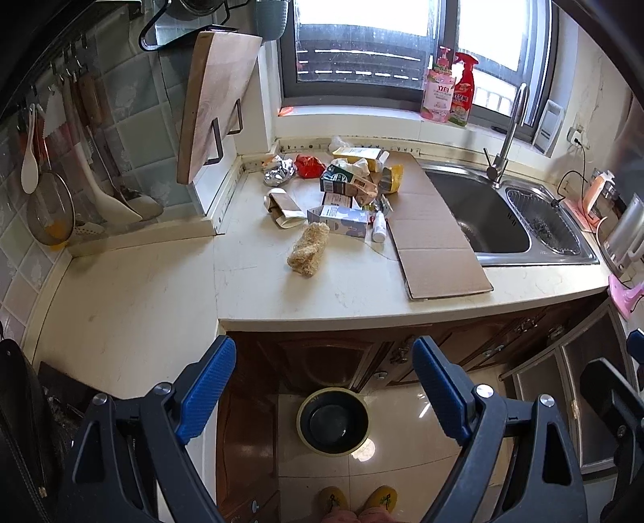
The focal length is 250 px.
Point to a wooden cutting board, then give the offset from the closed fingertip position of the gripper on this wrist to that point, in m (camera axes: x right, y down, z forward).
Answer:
(215,105), offset (-0.159, -0.288, 0.157)

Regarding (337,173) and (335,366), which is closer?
(337,173)

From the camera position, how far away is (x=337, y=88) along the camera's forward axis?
0.66 meters

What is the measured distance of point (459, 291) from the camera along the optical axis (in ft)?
1.18

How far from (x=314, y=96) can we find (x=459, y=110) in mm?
485

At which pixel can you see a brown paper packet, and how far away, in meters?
(284,208), 0.450 meters

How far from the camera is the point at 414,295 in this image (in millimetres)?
355

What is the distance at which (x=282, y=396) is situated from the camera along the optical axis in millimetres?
933

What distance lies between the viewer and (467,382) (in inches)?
2.88

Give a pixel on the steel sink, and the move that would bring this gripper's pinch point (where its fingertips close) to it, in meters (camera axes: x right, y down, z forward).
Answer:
(487, 217), offset (0.549, -0.214, 0.537)

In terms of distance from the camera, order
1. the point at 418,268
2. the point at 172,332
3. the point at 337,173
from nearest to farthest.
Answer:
the point at 172,332
the point at 418,268
the point at 337,173

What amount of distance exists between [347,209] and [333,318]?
0.675ft

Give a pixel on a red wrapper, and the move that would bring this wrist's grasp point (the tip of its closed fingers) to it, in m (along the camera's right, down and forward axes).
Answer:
(309, 166), offset (-0.027, -0.289, 0.425)

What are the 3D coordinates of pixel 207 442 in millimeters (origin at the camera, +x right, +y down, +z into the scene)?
(-147, 221, 240)

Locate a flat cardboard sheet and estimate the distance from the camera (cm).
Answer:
[431,229], 44.8 cm

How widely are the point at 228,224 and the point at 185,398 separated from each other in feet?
1.48

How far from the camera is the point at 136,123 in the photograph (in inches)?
10.11

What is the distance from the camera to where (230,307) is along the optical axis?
1.169ft

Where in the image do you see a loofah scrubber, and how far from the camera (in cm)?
(308, 248), 36.4 cm

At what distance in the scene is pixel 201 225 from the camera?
0.43 metres

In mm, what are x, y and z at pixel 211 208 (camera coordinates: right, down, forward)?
(-216, -127, 448)

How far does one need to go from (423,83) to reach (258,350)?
986mm

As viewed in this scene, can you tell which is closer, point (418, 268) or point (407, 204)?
point (418, 268)
